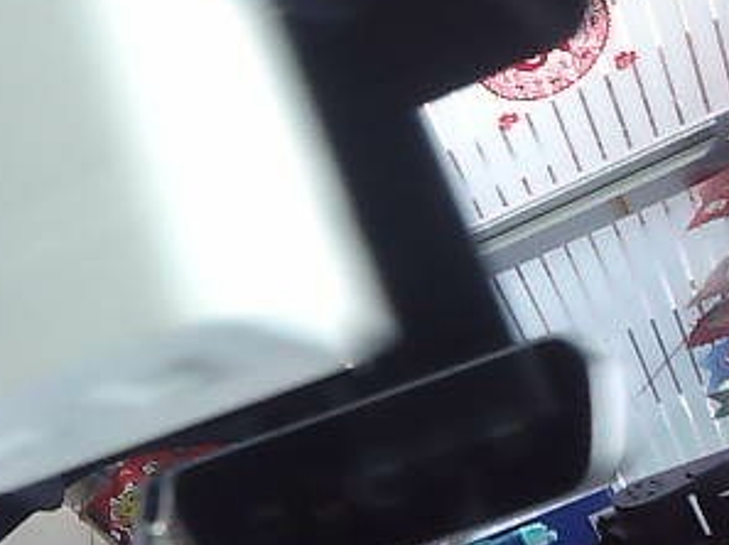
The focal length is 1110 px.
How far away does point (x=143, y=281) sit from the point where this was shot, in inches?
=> ~2.8 in
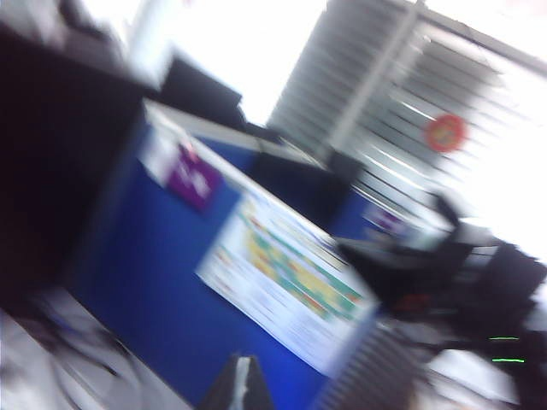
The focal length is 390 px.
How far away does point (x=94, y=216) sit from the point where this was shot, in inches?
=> ~32.7 in
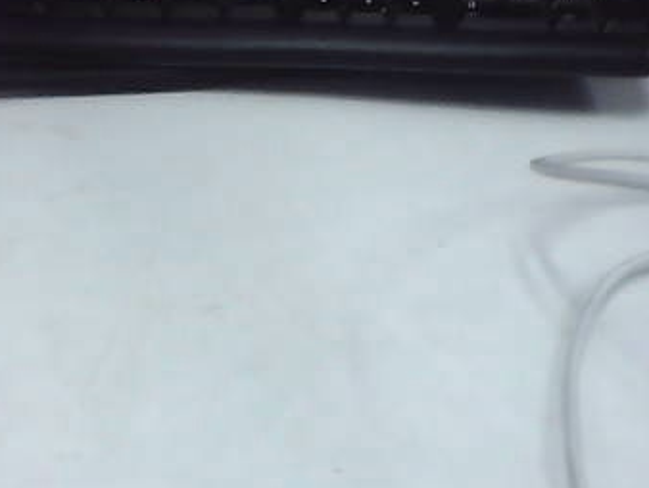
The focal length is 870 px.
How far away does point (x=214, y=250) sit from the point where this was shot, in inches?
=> ~10.7 in
